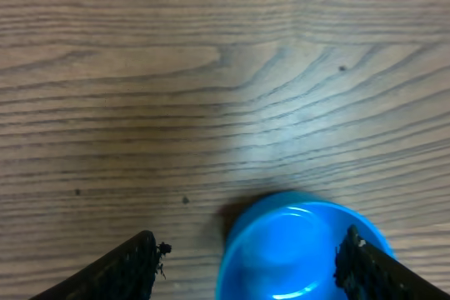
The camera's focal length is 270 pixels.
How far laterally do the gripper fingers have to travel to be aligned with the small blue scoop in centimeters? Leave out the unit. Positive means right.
2
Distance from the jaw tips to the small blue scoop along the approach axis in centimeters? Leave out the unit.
5
